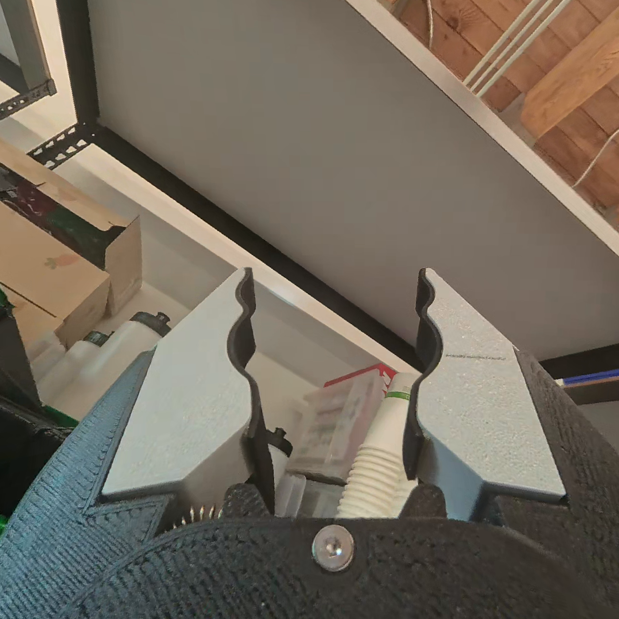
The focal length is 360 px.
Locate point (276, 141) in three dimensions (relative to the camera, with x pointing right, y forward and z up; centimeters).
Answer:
(-5.8, 67.0, 32.0)

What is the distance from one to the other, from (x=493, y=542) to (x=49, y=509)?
70 millimetres

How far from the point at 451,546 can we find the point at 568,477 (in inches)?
1.09

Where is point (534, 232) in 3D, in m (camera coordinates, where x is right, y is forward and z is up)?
(0.375, 0.557, 0.130)

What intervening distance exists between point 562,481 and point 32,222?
736 mm

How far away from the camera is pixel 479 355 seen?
3.38 inches

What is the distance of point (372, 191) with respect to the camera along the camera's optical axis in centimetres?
65.3

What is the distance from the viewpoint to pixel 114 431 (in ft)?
0.248

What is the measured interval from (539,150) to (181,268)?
6.769 feet

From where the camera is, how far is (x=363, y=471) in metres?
0.406

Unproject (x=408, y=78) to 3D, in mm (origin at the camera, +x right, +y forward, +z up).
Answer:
(135, 459, 311)

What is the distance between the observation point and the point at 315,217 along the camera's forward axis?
790 millimetres

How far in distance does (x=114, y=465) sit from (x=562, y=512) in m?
0.078

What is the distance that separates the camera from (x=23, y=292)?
21.81 inches

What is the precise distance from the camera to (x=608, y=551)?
1.99 inches

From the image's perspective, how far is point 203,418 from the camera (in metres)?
0.076

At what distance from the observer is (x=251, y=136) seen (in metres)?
0.694
